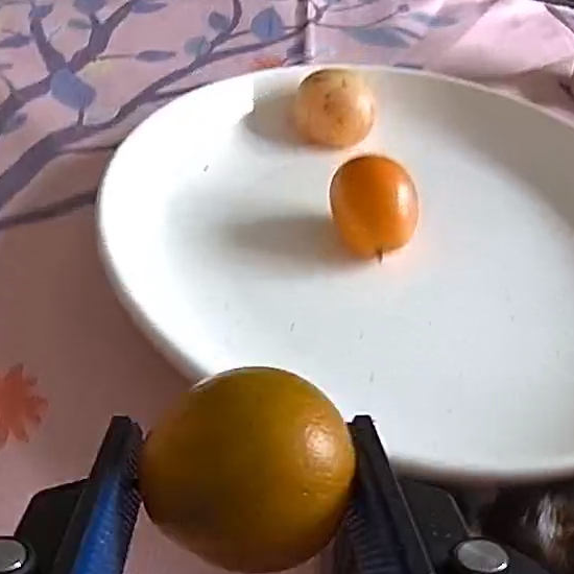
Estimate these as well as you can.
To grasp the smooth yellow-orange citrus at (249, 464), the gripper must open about 34 mm.
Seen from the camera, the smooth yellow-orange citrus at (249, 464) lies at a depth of 95 mm.
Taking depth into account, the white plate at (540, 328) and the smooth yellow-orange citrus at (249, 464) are 182 mm apart.
